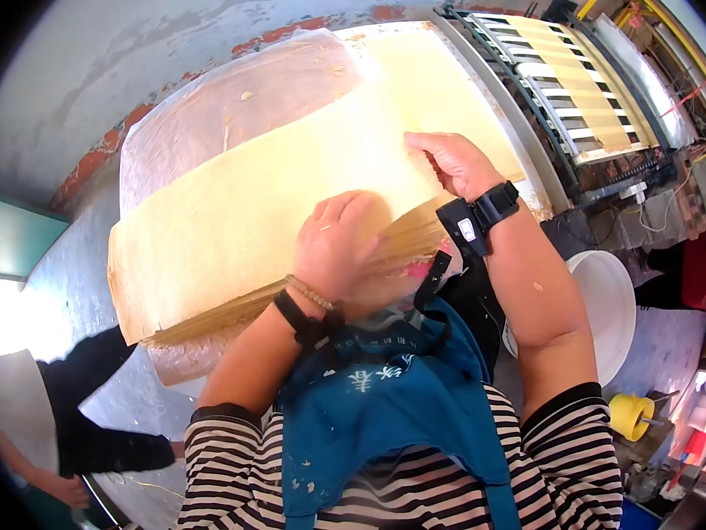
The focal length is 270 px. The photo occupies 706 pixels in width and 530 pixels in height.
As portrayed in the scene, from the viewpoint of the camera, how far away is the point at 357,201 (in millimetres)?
352

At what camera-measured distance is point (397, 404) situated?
0.226 m

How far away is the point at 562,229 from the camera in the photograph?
0.981 meters

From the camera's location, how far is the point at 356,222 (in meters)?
0.337

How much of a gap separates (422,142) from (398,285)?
0.261 m

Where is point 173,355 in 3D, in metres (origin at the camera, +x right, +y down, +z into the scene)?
(-0.421, 0.206, 0.504)

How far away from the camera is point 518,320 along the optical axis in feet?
0.889

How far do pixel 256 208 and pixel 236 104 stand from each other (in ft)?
1.202

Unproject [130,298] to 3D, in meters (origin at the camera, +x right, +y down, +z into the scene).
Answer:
(-0.463, 0.068, 0.419)

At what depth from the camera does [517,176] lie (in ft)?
2.133

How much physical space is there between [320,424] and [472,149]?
0.356 metres

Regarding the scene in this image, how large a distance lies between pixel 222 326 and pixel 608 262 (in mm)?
1091

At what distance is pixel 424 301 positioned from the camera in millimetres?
520

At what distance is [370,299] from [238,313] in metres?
0.250

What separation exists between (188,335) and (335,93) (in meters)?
0.624

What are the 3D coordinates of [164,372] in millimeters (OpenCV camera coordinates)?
(-461, 256, 501)

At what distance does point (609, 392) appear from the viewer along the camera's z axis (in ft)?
2.769

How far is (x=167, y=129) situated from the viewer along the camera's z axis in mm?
559
